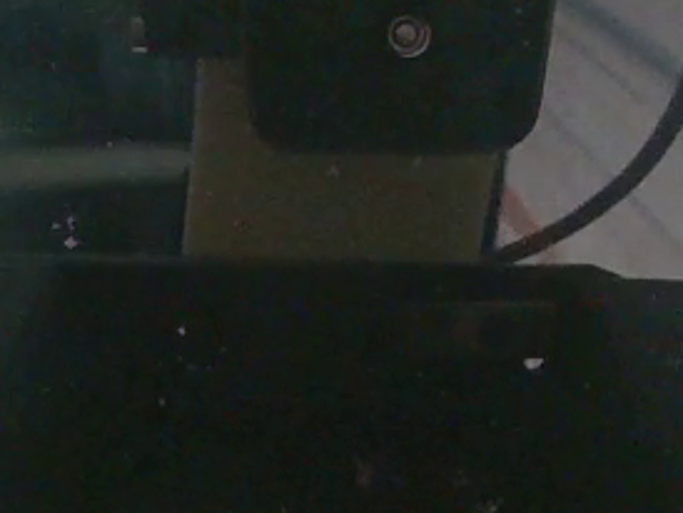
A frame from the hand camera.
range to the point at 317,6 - 0.069 metres
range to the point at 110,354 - 0.074 metres
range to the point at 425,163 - 0.071 metres
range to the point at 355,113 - 0.070 metres
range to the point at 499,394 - 0.074 metres
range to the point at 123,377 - 0.074 metres
